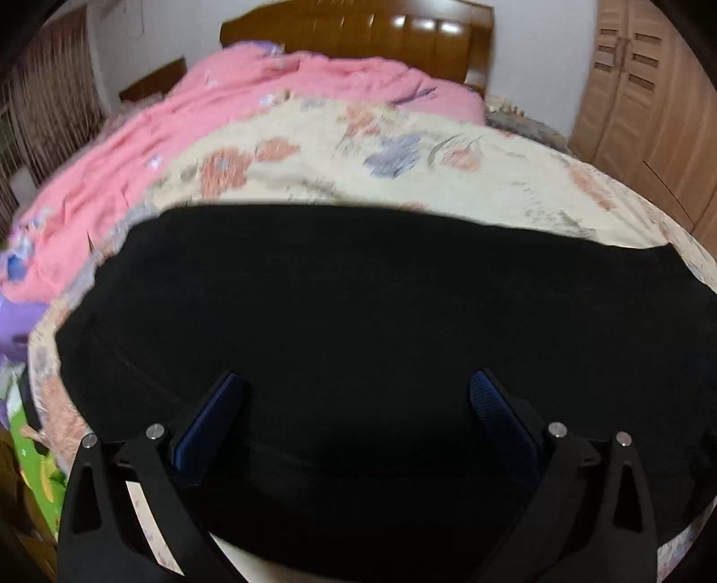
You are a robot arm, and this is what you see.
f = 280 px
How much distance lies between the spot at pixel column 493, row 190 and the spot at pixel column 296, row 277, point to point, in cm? 20.3
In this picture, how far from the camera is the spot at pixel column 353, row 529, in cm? 7.8
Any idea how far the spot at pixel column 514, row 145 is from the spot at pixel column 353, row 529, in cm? 44.0
